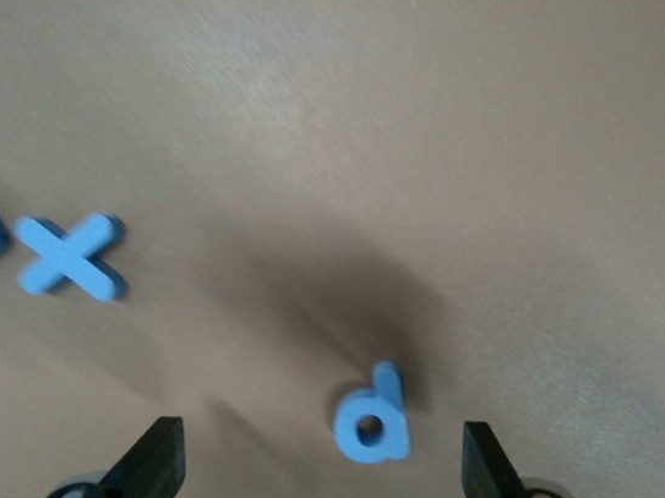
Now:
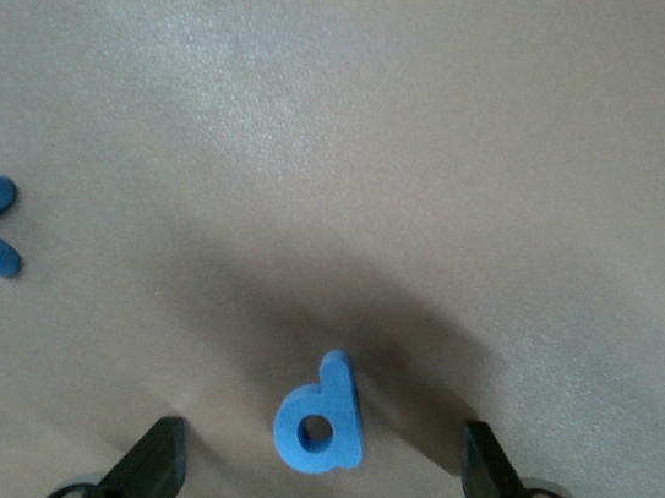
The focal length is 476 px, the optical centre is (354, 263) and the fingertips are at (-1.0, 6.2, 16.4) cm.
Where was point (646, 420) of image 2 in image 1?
[648, 421]
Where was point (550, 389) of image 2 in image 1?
[567, 395]
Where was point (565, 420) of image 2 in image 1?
[579, 421]
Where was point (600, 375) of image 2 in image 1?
[610, 383]
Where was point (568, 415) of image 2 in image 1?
[582, 417]
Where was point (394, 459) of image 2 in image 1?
[432, 451]
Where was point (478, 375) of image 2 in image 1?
[502, 380]
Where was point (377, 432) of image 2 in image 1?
[419, 429]
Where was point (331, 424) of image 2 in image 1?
[382, 422]
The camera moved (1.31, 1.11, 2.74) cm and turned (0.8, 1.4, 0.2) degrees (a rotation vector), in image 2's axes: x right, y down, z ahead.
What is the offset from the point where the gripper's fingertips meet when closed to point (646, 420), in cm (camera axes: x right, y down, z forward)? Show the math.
Match in image 1: (648, 421)
Lens distortion: small, but the point shifts too little to triangulate reliably
Estimated depth ≈ 14.9 cm
Right of the camera = (x − centre x) × depth ÷ focal length = (646 − 354) × 14.9 ÷ 476 = 9.1 cm
Down from the camera = (y − centre y) × depth ÷ focal length = (420 − 263) × 14.9 ÷ 476 = 4.9 cm
Offset = (right, down, depth) − fingertips = (9.1, 4.9, 14.9) − (-1.0, 6.2, 16.4) = (10.1, -1.3, -1.5) cm
Between the fingers? no
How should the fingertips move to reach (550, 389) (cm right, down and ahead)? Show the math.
Match in image 1: (567, 395)
Lens distortion: small
Corrected for the turn = (567, 395) rotated by (-0.8, -1.4, -0.2) degrees = (554, 400)
Disparity in y = 400 − 389 = 11 px
Pixels from centre = 400 − 263 = 137 px
Depth = (focal length × move down − pixels from centre × move ahead) ÷ disparity = (476 × 1.11 − 137 × 2.74) ÷ 11 = (528.36 − 375.38) ÷ 11 = 152.98 ÷ 11 = 13.9 cm
Right of the camera = (x − centre x) × depth ÷ focal length = (550 − 354) × 13.9 ÷ 476 = 5.7 cm
Down from the camera = (y − centre y) × depth ÷ focal length = (389 − 263) × 13.9 ÷ 476 = 3.7 cm
Offset = (right, down, depth) − fingertips = (5.7, 3.7, 13.9) − (-1.0, 6.2, 16.4) = (6.7, -2.5, -2.5) cm
Between the fingers? no
